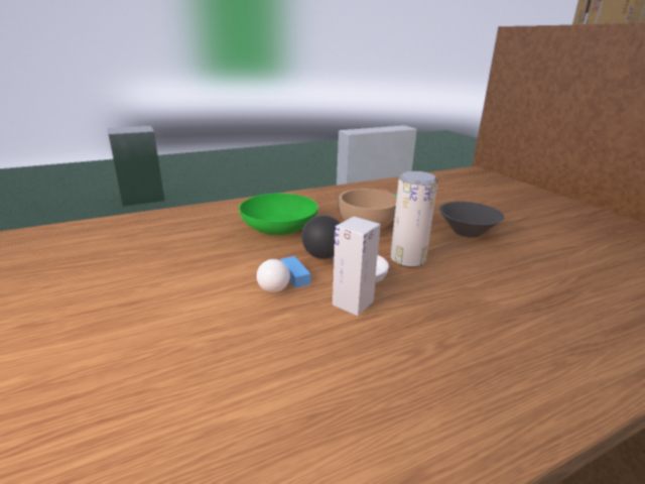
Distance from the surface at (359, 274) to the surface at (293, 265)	13 cm
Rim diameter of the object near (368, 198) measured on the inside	10 cm
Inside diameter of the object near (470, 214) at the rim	10 cm
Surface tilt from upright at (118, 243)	90°
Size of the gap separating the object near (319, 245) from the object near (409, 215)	7 cm
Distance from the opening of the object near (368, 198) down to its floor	5 cm
